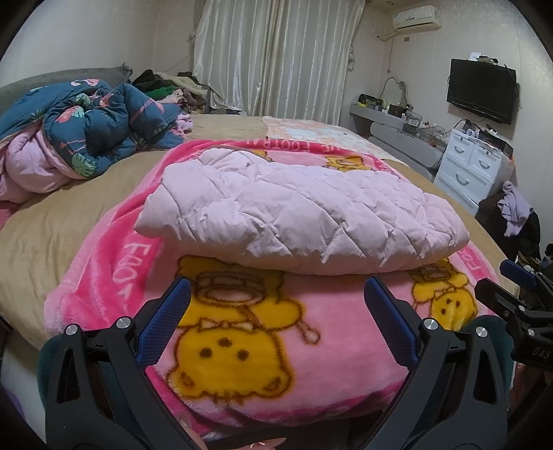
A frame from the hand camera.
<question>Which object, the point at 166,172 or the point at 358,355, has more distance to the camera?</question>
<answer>the point at 166,172</answer>
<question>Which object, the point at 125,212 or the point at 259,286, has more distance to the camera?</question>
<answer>the point at 125,212</answer>
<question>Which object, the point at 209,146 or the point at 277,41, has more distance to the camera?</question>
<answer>the point at 277,41</answer>
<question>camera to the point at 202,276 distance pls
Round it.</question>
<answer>about 28 centimeters</answer>
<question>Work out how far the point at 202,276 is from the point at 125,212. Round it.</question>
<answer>about 27 centimeters</answer>
